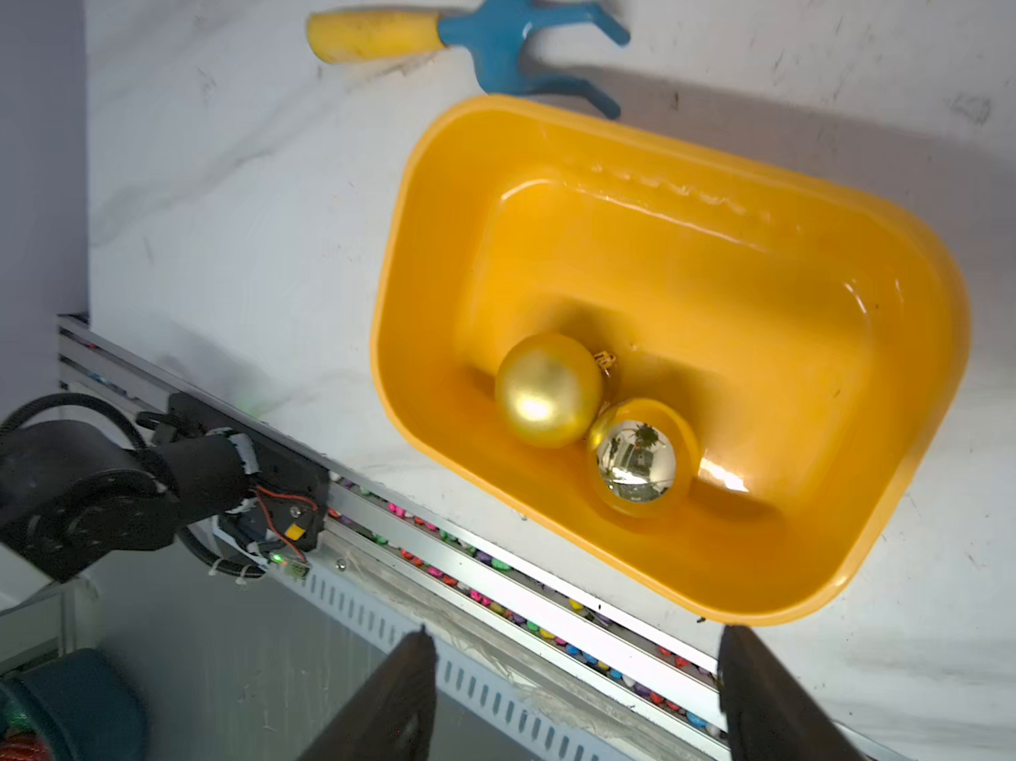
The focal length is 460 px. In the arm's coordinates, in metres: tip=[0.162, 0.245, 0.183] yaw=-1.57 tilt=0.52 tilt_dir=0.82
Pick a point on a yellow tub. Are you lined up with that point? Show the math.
Yellow tub: pixel (915, 230)
Where the gripper would land: (687, 472)
Gap right in the picture ≈ 0.078 m
Gap up in the picture ≈ 0.097 m
Picture right, in the arm's axes = (cos(yaw), sin(yaw)) = (cos(-1.57), sin(-1.57)) = (0.001, -1.000)
Picture up, in the arm's axes = (-sin(yaw), cos(yaw)) = (1.000, 0.001)
Move = gap right · picture right + gap up · picture up = 0.078 · (0.001, -1.000) + 0.097 · (1.000, 0.001) = (0.097, -0.078) m
Target = tip + move = (0.162, 0.245) + (0.097, -0.078) = (0.259, 0.167) m
Distance to move = √(0.097² + (-0.078)²) = 0.124 m
Lined up (within 0.02 m)? 0.124 ≥ 0.02, so no
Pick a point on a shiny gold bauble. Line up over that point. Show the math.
Shiny gold bauble: pixel (636, 458)
Where the gripper would land: (687, 472)
Gap right in the picture ≈ -0.025 m
Gap up in the picture ≈ 0.006 m
Picture right, in the arm's axes = (cos(yaw), sin(yaw)) = (cos(-1.57), sin(-1.57)) = (0.001, -1.000)
Picture up, in the arm's axes = (-sin(yaw), cos(yaw)) = (1.000, 0.001)
Move = gap right · picture right + gap up · picture up = -0.025 · (0.001, -1.000) + 0.006 · (1.000, 0.001) = (0.006, 0.025) m
Target = tip + move = (0.162, 0.245) + (0.006, 0.025) = (0.168, 0.270) m
Distance to move = √(0.006² + 0.025²) = 0.026 m
Lined up before moving (within 0.02 m)? 0.026 ≥ 0.02, so no
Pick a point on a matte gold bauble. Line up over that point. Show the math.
Matte gold bauble: pixel (547, 388)
Where the gripper would land: (687, 472)
Gap right in the picture ≈ -0.072 m
Gap up in the picture ≈ 0.037 m
Picture right, in the arm's axes = (cos(yaw), sin(yaw)) = (cos(-1.57), sin(-1.57)) = (0.001, -1.000)
Picture up, in the arm's axes = (-sin(yaw), cos(yaw)) = (1.000, 0.001)
Move = gap right · picture right + gap up · picture up = -0.072 · (0.001, -1.000) + 0.037 · (1.000, 0.001) = (0.037, 0.072) m
Target = tip + move = (0.162, 0.245) + (0.037, 0.072) = (0.199, 0.317) m
Distance to move = √(0.037² + 0.072²) = 0.081 m
Lined up before moving (within 0.02 m)? 0.081 ≥ 0.02, so no
